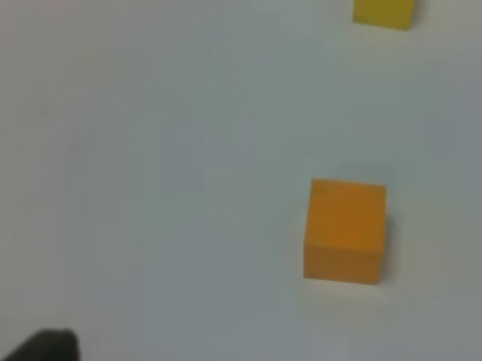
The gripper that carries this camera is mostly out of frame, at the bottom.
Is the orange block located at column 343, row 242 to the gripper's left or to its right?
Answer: Right
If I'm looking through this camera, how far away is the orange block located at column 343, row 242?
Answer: Around 0.353 m
